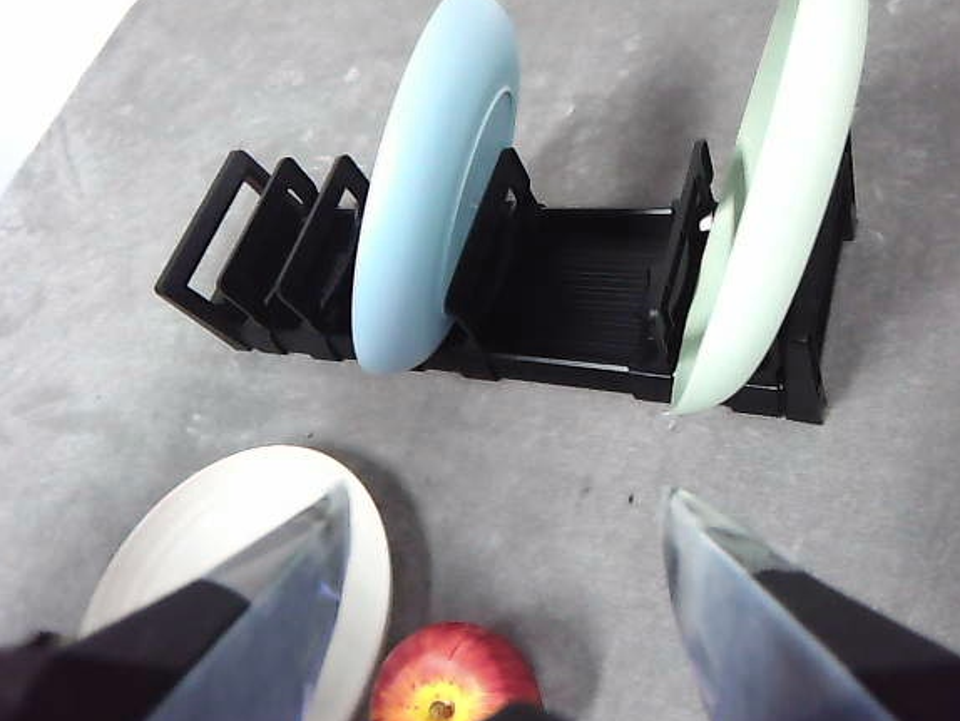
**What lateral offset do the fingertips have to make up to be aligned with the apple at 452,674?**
Left 2.3 cm

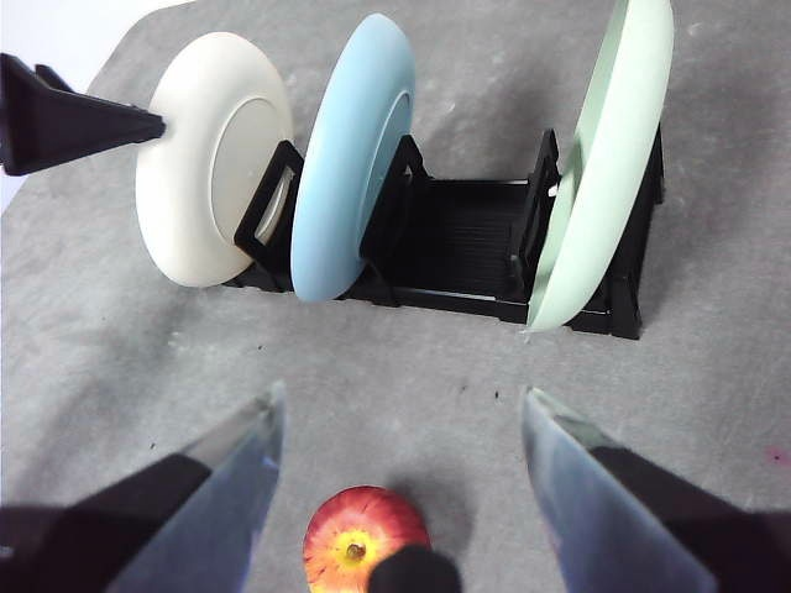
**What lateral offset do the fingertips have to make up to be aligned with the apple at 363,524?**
Left 2.3 cm

